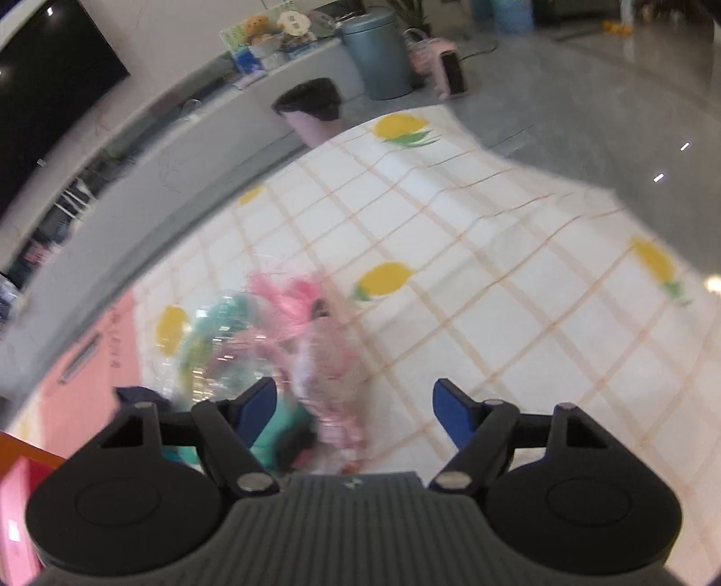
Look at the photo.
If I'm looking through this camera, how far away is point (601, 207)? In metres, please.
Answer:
0.237 metres
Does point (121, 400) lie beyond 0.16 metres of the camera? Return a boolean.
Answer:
true
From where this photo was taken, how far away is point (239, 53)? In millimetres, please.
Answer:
1185 millimetres
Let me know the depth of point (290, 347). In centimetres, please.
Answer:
21.1 centimetres
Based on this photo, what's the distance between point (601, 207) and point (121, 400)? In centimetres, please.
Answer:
47.5 centimetres
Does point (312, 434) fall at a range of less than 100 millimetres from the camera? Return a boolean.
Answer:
false
